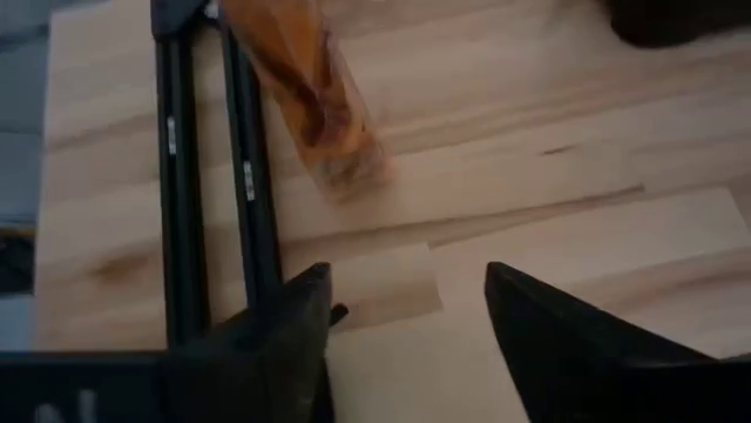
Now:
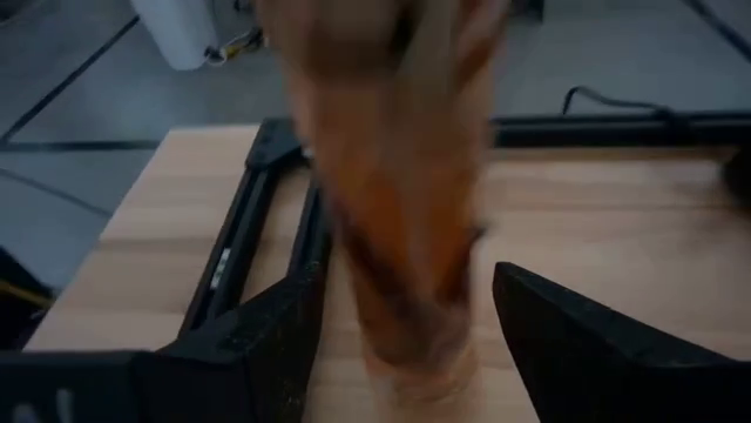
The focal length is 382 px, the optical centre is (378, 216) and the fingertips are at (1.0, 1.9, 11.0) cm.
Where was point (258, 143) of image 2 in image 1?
[157, 11]
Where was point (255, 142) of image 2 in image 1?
[153, 10]
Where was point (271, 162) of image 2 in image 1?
[178, 30]
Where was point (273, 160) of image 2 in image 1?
[179, 27]
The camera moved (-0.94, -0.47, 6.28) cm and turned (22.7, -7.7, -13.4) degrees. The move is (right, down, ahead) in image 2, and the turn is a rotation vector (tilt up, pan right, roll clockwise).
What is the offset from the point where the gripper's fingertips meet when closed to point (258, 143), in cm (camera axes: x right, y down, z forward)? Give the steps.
In image 1: (157, 11)
Lens distortion: small, but the parallax is too slight for a reliable depth
Depth ≈ 30.5 cm
Right of the camera = (x - centre x) × depth / focal length = (258 - 378) × 30.5 / 382 = -9.6 cm
Down from the camera = (y - centre y) × depth / focal length = (143 - 216) × 30.5 / 382 = -5.8 cm
From the fingertips = (right, down, depth) - fingertips = (-9.6, -5.8, 30.5) - (1.0, 1.9, 11.0) = (-10.6, -7.7, 19.5) cm
Between the fingers? no
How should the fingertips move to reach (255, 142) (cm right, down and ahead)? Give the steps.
In image 1: (153, 10)
Lens distortion: small, but the parallax is too slight for a reliable depth
Depth ≈ 30.7 cm
Right of the camera = (x - centre x) × depth / focal length = (255 - 378) × 30.7 / 382 = -9.9 cm
Down from the camera = (y - centre y) × depth / focal length = (142 - 216) × 30.7 / 382 = -5.9 cm
From the fingertips = (right, down, depth) - fingertips = (-9.9, -5.9, 30.7) - (1.0, 1.9, 11.0) = (-10.9, -7.8, 19.7) cm
Between the fingers? no
